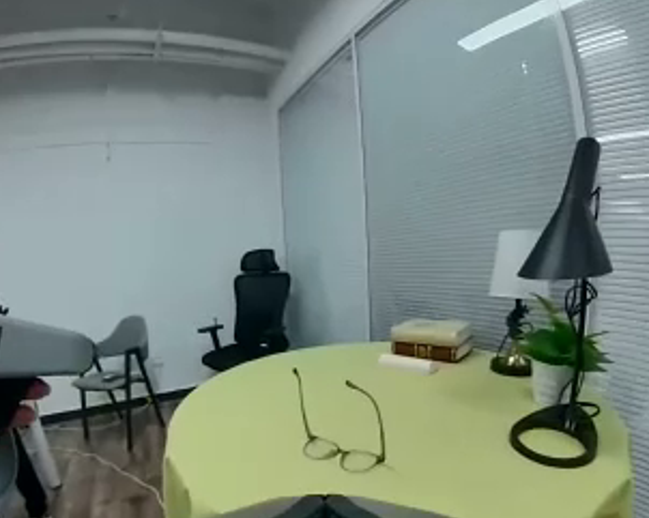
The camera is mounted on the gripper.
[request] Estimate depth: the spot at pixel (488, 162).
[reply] 114.2 centimetres
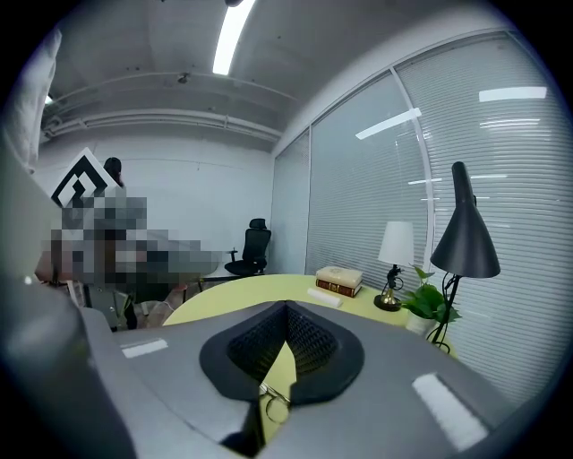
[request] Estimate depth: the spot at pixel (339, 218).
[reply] 110.3 centimetres
